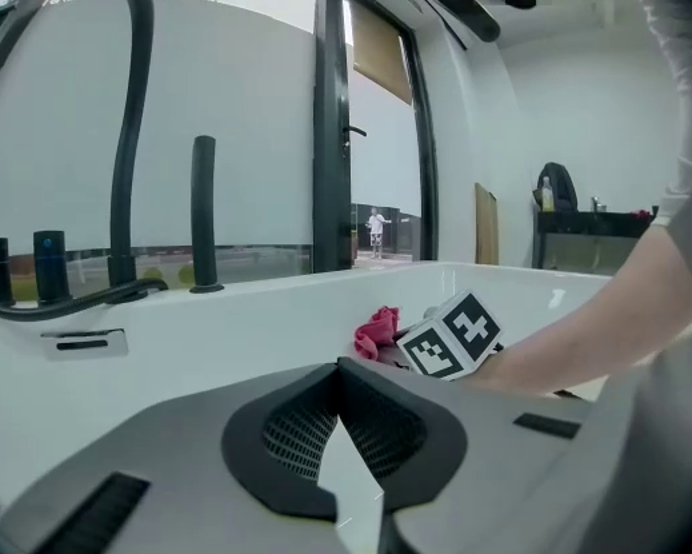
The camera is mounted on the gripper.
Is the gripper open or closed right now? Slightly open.
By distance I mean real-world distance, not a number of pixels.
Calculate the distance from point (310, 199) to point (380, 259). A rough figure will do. Approx. 52 centimetres
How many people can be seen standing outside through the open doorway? There is one person standing outside.
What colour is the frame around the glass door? The door frame is black.
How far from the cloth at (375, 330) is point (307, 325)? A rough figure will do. Approx. 11 centimetres
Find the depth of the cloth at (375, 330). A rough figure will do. Approx. 31 centimetres
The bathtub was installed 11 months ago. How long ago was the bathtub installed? The bathtub was installed 11 months ago.
